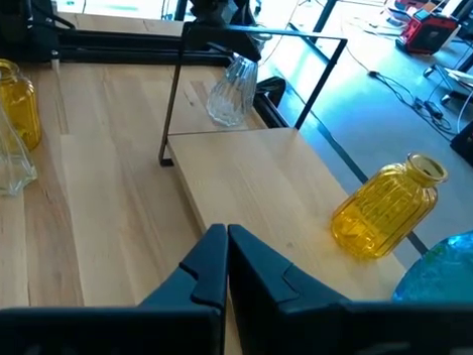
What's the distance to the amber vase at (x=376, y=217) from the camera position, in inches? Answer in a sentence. From the viewpoint of this photo, the amber vase at (x=376, y=217) is 12.3 in away.
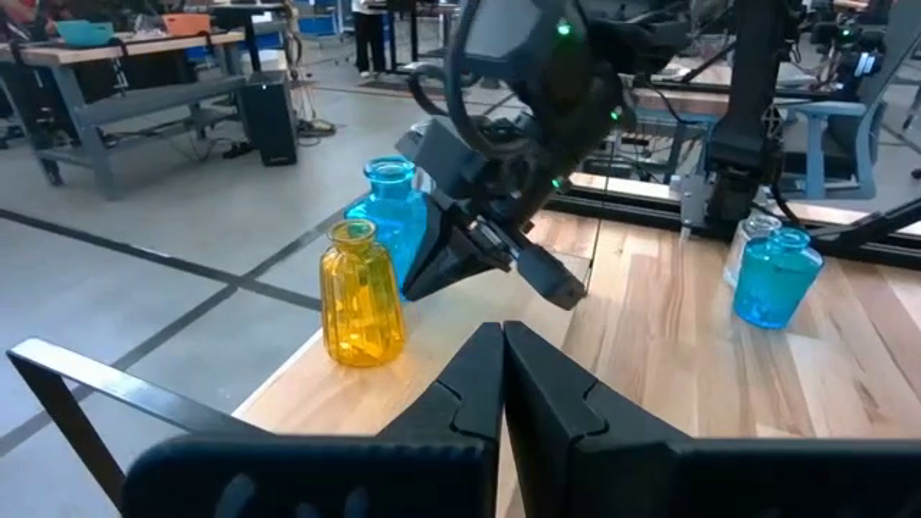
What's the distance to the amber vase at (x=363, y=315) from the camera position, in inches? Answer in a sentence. From the viewpoint of this photo, the amber vase at (x=363, y=315) is 14.1 in away.
